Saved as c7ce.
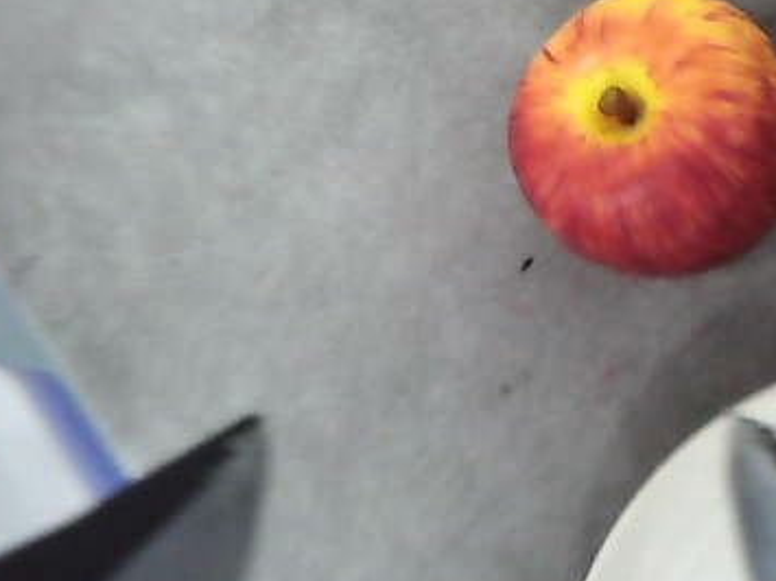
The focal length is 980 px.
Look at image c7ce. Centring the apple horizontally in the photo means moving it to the left.
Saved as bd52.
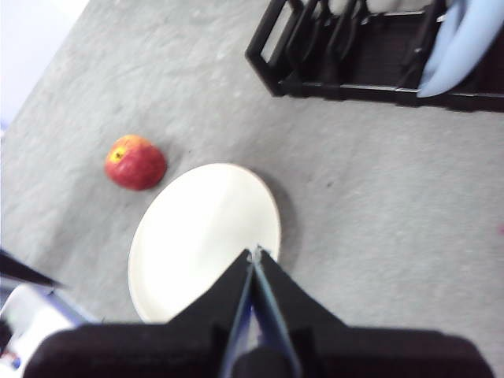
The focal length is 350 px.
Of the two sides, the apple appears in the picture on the left.
